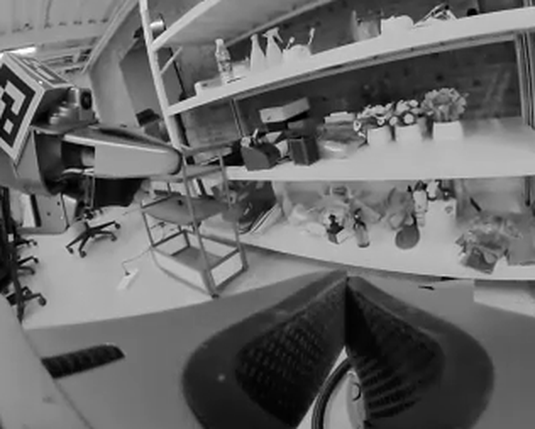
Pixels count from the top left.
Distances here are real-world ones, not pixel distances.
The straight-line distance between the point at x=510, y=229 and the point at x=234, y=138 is 2.10 metres.
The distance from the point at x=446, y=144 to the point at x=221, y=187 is 1.43 metres.
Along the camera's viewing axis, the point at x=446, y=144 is 0.78 metres out.
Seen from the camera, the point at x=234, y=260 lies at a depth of 1.58 metres.
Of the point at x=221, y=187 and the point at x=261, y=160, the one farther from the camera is the point at x=221, y=187.
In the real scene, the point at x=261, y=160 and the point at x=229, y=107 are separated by 1.16 metres, point to point.
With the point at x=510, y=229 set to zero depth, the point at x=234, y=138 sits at 1.56 metres.
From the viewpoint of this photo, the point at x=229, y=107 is 2.11 metres away.
